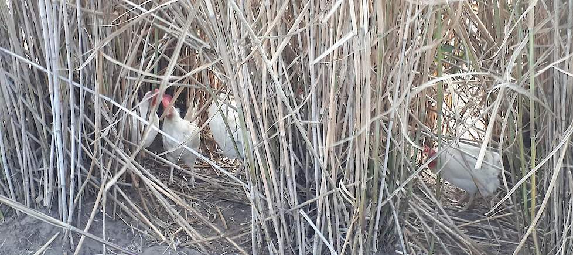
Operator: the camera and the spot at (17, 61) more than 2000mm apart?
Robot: yes
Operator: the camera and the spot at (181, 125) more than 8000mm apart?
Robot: no
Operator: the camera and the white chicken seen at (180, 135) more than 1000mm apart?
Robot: yes
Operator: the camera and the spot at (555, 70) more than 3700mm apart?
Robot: no
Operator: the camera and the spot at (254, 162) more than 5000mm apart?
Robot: no
